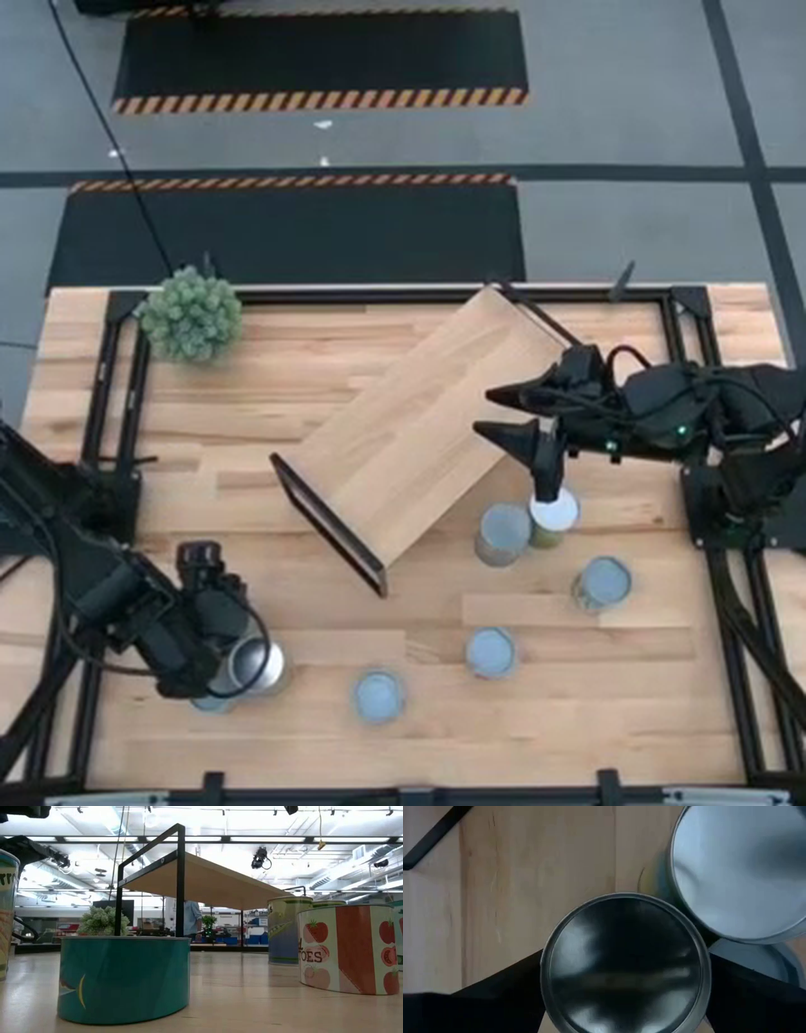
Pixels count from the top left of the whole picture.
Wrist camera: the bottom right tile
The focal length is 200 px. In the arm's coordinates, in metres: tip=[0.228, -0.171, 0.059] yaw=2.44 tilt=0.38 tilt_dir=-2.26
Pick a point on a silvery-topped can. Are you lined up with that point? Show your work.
Silvery-topped can: at (626, 963)
Where the gripper would land: (625, 957)
Offset right in the picture: about -0.002 m
Offset up in the picture: about 0.002 m
Picture right, in the arm's axes = (cos(yaw), sin(yaw)) = (cos(2.44), sin(2.44)) = (-0.764, 0.645)
Picture up, in the arm's axes = (-sin(yaw), cos(yaw)) = (-0.645, -0.764)
Move = offset right * picture right + offset up * picture up = -0.002 * (-0.764, 0.645) + 0.002 * (-0.645, -0.764) = (0.000, -0.003) m
New position = tip + move = (0.228, -0.171) + (0.000, -0.003) = (0.228, -0.174) m
Length of the move = sqrt(0.000^2 + (-0.003)^2) = 0.003 m
Lined up (within 0.02 m)? 0.003 < 0.02, so yes
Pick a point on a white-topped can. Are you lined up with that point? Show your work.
White-topped can: at (743, 869)
Where the gripper would land: (625, 957)
Offset right in the picture: about 0.042 m
Offset up in the picture: about 0.038 m
Picture right, in the arm's axes = (cos(yaw), sin(yaw)) = (cos(2.44), sin(2.44)) = (-0.764, 0.645)
Picture up, in the arm's axes = (-sin(yaw), cos(yaw)) = (-0.645, -0.764)
Move = offset right * picture right + offset up * picture up = 0.042 * (-0.764, 0.645) + 0.038 * (-0.645, -0.764) = (-0.057, -0.002) m
New position = tip + move = (0.228, -0.171) + (-0.057, -0.002) = (0.171, -0.173) m
Length of the move = sqrt((-0.057)^2 + (-0.002)^2) = 0.057 m
Lined up (within 0.02 m)? 0.057 >= 0.02, so no
